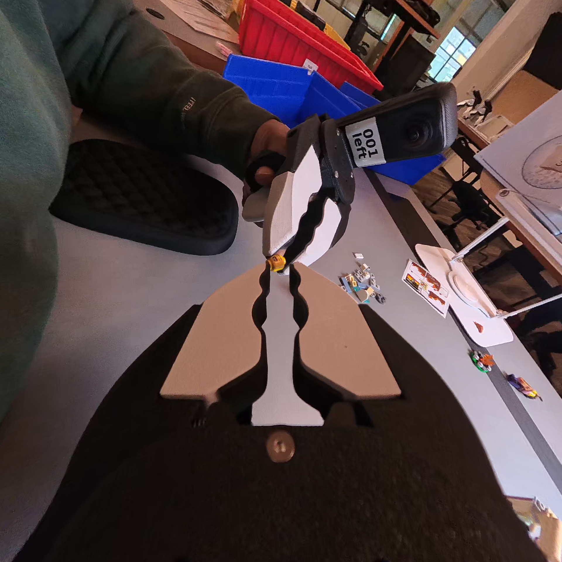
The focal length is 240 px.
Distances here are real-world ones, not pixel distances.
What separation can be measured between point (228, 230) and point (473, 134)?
1969 millimetres

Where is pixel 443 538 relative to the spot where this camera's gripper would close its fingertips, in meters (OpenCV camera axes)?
(0.027, 0.050, -0.106)

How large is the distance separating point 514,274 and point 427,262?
2.238 m

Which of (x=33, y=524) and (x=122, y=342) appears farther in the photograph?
(x=122, y=342)

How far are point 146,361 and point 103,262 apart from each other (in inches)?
7.32

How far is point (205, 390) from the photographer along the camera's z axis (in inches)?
2.52

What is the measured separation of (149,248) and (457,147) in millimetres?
2162

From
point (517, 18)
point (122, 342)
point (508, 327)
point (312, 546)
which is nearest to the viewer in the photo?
point (312, 546)

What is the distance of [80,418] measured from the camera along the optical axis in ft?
0.498

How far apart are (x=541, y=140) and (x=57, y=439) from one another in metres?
0.656

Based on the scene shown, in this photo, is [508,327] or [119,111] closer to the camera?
[119,111]

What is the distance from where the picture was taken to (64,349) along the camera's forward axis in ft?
0.547

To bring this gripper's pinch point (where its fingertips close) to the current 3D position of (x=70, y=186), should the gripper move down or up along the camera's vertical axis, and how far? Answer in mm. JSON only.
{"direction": "up", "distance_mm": 77}

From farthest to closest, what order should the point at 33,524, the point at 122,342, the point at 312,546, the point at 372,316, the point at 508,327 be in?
the point at 508,327 → the point at 122,342 → the point at 33,524 → the point at 372,316 → the point at 312,546

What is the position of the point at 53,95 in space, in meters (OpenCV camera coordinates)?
(-0.171, -0.139, 0.177)

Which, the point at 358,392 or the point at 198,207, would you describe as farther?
the point at 198,207

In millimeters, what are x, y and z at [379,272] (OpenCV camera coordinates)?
(164, -15, 393)

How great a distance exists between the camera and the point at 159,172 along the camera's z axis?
27.1 cm

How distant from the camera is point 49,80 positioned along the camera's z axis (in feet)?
0.581

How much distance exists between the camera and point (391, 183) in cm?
66.2

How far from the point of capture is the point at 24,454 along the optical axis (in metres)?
0.134

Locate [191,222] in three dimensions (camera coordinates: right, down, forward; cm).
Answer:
(-9.6, -6.2, 25.2)

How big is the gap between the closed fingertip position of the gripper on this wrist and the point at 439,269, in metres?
0.474

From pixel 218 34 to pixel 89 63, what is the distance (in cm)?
56.2

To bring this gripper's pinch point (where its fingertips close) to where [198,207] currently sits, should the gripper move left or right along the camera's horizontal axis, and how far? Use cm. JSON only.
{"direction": "left", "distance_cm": 9.3}

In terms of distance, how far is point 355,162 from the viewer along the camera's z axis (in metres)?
0.227

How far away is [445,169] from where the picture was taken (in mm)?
4462
